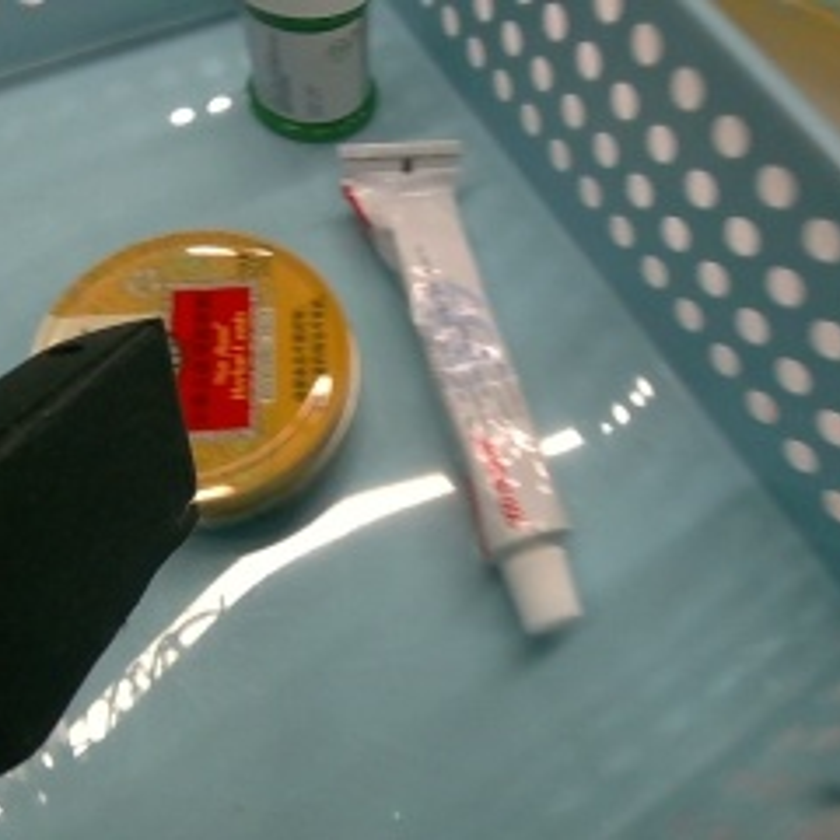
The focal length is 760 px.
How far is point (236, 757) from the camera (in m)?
0.16
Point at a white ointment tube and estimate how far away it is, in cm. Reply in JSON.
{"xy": [400, 176], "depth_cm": 21.2}
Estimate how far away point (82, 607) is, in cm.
6.7
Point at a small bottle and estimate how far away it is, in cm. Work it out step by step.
Position in the image: (313, 92)
Opposite edges: (253, 71), (369, 71)
Span in the image = 369 - 253 = 116 px
Physical span ≈ 3.2 cm
Depth = focal length · physical span / span in the image = 760 · 3.2 / 116 = 21.0 cm
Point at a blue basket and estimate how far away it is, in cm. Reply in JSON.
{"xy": [806, 680], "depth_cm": 18.1}
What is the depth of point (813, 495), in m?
0.18
